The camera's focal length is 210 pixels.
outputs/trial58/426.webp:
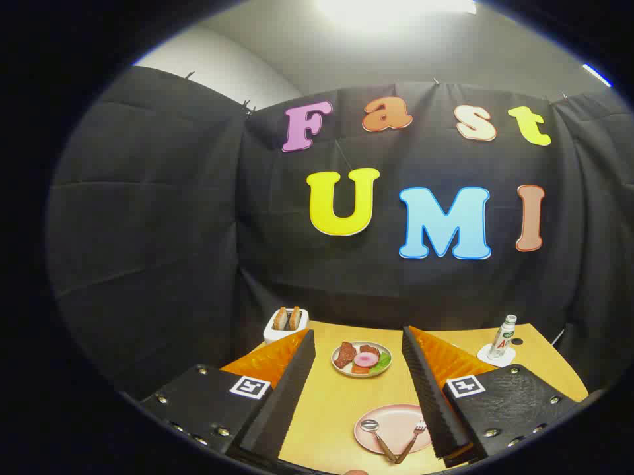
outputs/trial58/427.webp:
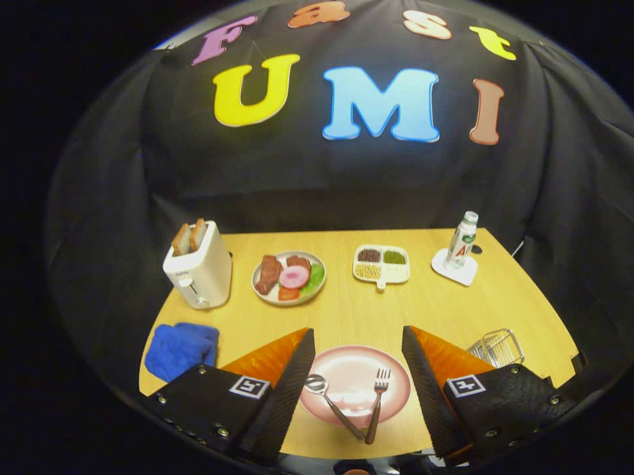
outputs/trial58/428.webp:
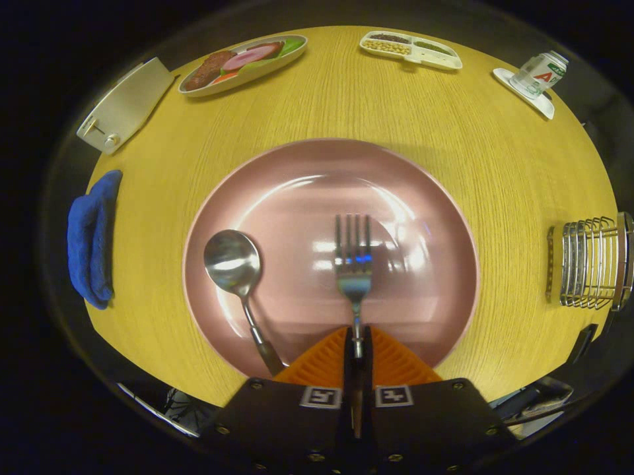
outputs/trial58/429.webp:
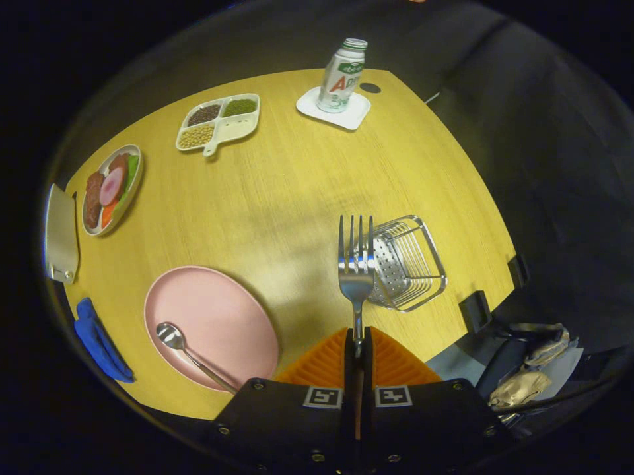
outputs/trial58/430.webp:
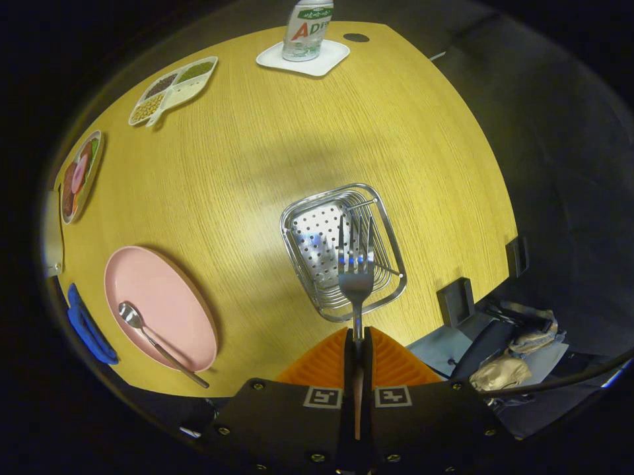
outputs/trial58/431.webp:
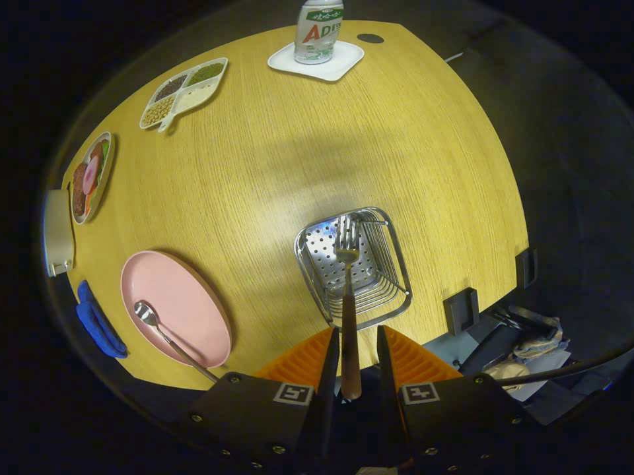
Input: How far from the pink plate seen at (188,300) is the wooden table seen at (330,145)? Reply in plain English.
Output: The segment joining the wooden table seen at (330,145) and the pink plate seen at (188,300) has a length of 31.2 cm.
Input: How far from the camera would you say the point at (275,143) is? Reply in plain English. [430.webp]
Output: Looking through the camera, the point at (275,143) is about 24.4 cm away.
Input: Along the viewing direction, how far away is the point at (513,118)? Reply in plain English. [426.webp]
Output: The estimated depth of the point at (513,118) from the camera is 48.4 cm.
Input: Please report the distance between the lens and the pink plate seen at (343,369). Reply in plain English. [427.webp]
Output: From the look of it, the pink plate seen at (343,369) is 31.0 cm from the camera.
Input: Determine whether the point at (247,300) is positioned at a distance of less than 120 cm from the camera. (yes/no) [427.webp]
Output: yes
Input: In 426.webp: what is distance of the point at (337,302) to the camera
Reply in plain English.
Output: The point at (337,302) appears at a camera distance of 85.6 cm.
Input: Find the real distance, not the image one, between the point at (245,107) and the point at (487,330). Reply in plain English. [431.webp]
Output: The distance from the point at (245,107) to the point at (487,330) is 156.4 cm.
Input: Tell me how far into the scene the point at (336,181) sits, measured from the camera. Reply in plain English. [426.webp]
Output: The point at (336,181) has a depth from the camera of 83.3 cm.
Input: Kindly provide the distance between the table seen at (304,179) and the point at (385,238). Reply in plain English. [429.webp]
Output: The segment joining the table seen at (304,179) and the point at (385,238) has a length of 16.6 cm.
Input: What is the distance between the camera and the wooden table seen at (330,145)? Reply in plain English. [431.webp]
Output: Looking through the camera, the wooden table seen at (330,145) is about 25.4 cm away.
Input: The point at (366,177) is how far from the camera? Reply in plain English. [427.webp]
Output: Measured from the camera, the point at (366,177) is 64.9 cm away.
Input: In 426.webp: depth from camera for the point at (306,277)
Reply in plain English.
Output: The depth of the point at (306,277) is 90.2 cm.
